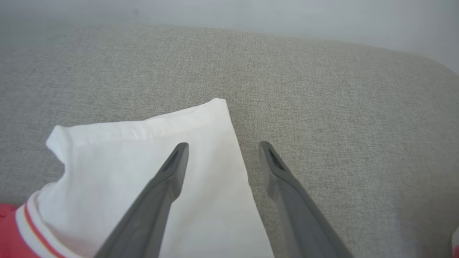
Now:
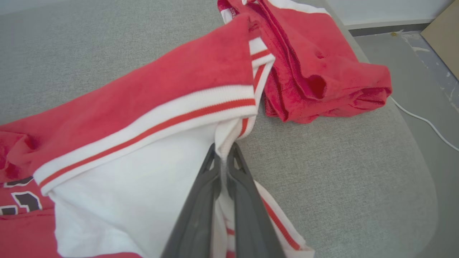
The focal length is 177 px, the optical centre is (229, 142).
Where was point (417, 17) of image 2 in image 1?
out of view
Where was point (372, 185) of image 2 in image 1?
out of view
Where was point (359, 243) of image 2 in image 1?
out of view
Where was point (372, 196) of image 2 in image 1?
out of view
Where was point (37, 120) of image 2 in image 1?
out of view
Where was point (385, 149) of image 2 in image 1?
out of view
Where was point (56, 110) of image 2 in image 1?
out of view
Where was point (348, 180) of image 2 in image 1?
out of view
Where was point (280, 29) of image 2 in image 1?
out of view
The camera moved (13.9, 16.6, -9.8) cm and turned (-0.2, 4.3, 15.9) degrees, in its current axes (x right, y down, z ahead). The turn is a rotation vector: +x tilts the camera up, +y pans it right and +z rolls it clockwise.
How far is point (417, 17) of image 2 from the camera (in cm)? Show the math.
Same point in image 1: out of view, so can't triangulate
Estimated depth ~ 69.1 cm
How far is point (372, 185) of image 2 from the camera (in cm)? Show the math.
Same point in image 1: out of view, so can't triangulate
Estimated depth ~ 17.9 cm
